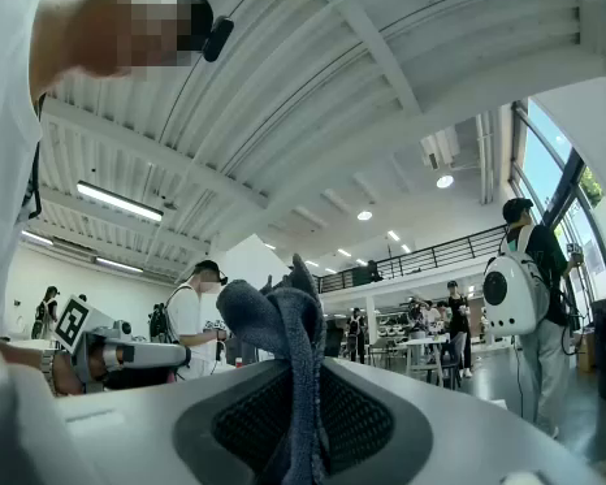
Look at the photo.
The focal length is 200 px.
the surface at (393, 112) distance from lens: 1.50 metres.
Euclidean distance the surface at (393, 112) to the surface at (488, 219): 6.51 metres.
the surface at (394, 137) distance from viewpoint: 1.49 metres.
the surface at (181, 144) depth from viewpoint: 1.78 metres.
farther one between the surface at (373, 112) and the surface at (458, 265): The surface at (458, 265).
